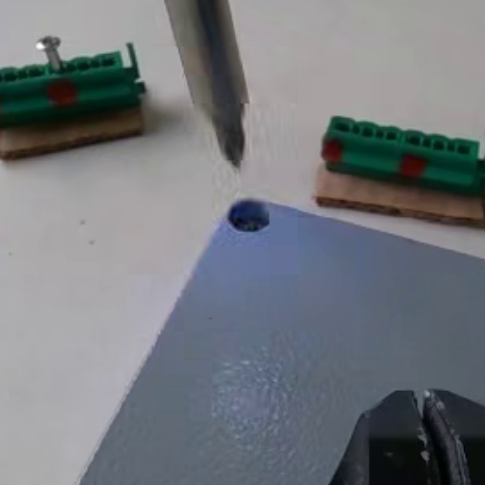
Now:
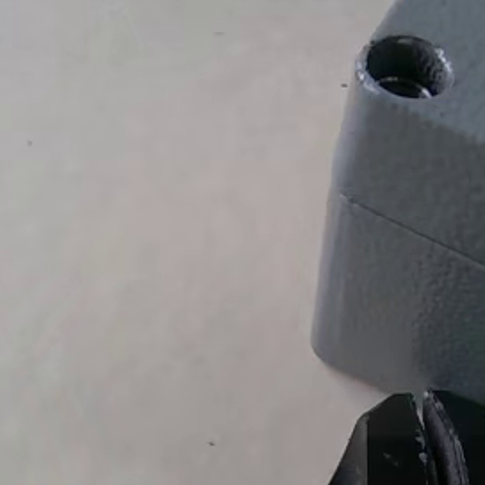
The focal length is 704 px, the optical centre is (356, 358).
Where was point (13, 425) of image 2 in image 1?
out of view
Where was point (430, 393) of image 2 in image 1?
on the gripper
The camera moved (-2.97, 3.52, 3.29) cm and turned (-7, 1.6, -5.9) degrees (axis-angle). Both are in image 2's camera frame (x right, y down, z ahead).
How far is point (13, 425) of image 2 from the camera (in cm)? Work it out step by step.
Same point in image 1: out of view, so can't triangulate
Estimated depth ≈ 10.0 cm
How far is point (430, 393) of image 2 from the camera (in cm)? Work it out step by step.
Same point in image 1: it moves with the camera, so can't triangulate
Estimated depth ≈ 9.1 cm
